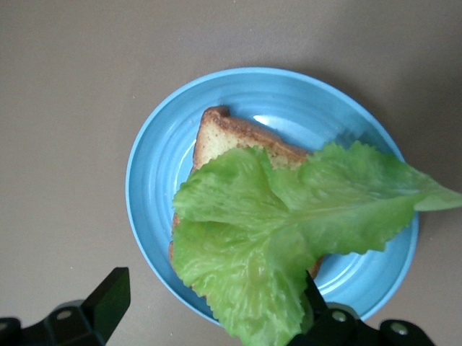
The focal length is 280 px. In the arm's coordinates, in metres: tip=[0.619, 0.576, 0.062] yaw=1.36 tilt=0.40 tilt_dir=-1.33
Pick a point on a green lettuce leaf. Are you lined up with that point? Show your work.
Green lettuce leaf: at (258, 223)
Going straight down, the gripper lands at: (214, 275)
Offset right in the image ≈ 0.029 m
Offset up in the image ≈ 0.043 m
Image right, in the arm's axes = (cos(yaw), sin(yaw)) = (cos(1.36), sin(1.36)) = (0.209, 0.978)
Image up, in the arm's axes = (-sin(yaw), cos(yaw)) = (-0.978, 0.209)
Move = offset right × image right + offset up × image up = 0.029 × (0.209, 0.978) + 0.043 × (-0.978, 0.209) = (-0.036, 0.037) m
New position = tip + move = (0.619, 0.576) + (-0.036, 0.037) = (0.583, 0.613) m
Distance to move = √((-0.036)² + 0.037²) = 0.052 m
Lined up (within 0.02 m)? 0.052 ≥ 0.02, so no
